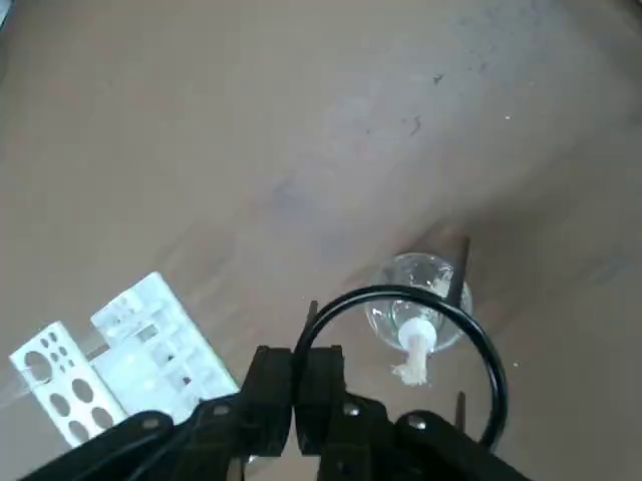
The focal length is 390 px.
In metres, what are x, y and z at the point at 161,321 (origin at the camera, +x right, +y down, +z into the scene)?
(-0.165, 0.078, 0.391)

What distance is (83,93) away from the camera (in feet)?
1.185

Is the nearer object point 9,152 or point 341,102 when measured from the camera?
point 341,102

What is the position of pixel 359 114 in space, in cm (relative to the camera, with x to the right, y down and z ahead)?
(2.8, -10.2, 30.5)

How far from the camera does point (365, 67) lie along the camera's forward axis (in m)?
0.296

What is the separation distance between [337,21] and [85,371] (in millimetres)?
340

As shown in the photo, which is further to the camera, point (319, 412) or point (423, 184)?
point (423, 184)

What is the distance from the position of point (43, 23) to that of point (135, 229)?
8.04 inches

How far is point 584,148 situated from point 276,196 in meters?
0.237

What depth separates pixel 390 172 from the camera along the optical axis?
309mm

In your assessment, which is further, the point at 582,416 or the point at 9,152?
the point at 9,152

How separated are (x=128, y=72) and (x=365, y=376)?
1.145ft

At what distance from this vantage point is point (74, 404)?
1.053ft

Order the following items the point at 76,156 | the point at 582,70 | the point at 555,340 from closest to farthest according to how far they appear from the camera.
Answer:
1. the point at 582,70
2. the point at 555,340
3. the point at 76,156

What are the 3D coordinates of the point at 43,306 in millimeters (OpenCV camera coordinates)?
(-319, 70, 436)

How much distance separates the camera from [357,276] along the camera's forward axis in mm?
337

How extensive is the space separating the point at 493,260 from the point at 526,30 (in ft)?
0.542

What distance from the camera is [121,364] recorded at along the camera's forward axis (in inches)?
13.91

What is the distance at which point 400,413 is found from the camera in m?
0.357

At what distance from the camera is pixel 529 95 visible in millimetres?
273

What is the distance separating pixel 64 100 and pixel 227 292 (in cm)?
24.1

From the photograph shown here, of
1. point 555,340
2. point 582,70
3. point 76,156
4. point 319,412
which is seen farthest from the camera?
point 76,156

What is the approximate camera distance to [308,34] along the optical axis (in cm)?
30.0
